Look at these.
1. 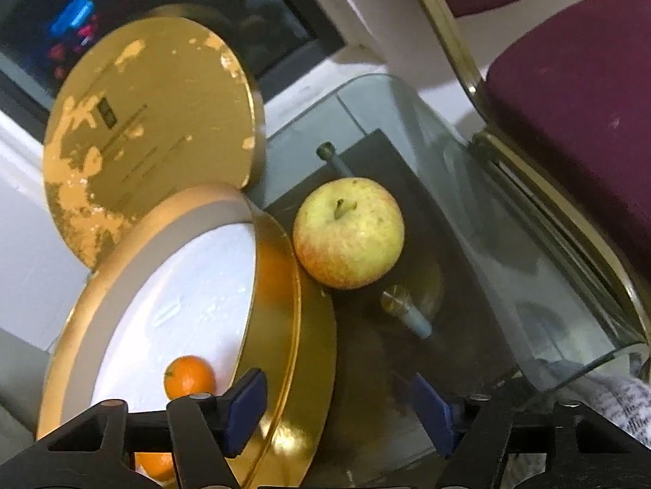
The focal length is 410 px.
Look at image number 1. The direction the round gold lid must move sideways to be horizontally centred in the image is right.
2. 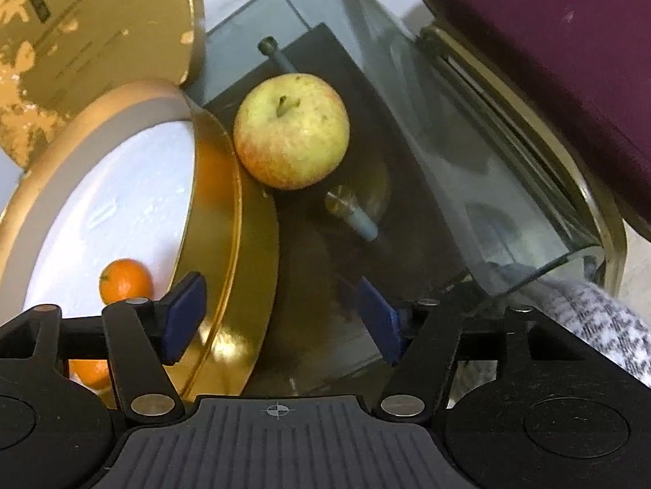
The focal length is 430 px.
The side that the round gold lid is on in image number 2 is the left.
